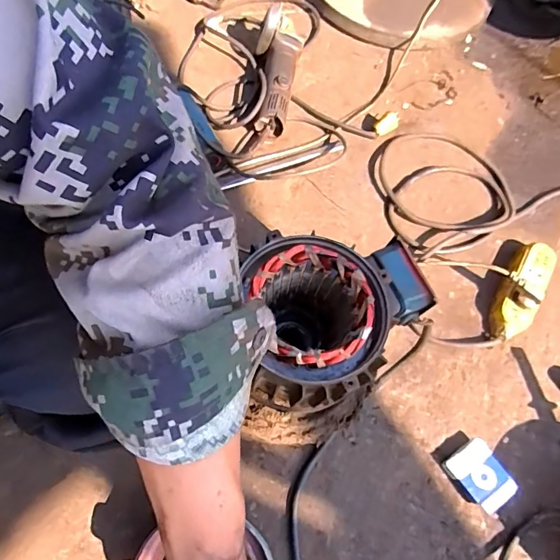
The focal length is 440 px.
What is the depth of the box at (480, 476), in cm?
65.0
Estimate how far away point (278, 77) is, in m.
0.861
